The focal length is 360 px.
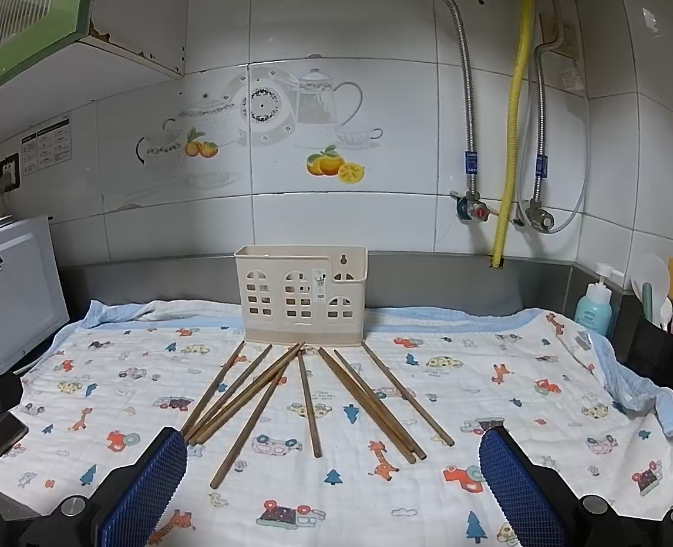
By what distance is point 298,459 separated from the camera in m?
0.325

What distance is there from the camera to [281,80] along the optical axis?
1.898 feet

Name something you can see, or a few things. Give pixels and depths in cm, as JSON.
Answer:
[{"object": "teal bottle", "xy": [594, 309], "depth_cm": 49.8}, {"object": "printed cloth", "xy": [448, 517], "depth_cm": 24.8}, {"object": "cream holder", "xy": [302, 297], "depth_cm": 53.2}, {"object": "yellow hose", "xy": [513, 124], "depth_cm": 53.3}]

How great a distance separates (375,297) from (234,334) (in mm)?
264

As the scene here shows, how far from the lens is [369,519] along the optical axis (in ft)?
0.830

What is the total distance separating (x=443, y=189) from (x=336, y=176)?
0.196 meters

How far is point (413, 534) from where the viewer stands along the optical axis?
23.4 cm

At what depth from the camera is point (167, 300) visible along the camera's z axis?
669 millimetres

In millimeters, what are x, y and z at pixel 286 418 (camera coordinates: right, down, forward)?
(-58, 165, 388)

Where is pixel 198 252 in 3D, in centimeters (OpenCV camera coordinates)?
(-26.7, -4.8, 67.2)

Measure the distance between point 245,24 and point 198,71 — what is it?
0.125 metres

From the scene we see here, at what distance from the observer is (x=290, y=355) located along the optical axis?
1.673 feet

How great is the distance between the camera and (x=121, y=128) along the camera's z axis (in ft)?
1.947

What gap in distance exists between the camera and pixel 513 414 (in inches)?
14.89

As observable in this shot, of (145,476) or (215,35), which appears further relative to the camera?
(215,35)

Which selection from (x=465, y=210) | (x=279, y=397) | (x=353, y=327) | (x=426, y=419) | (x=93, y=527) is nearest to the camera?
(x=93, y=527)

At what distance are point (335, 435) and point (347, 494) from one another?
0.271 ft

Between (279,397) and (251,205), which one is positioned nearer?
(279,397)
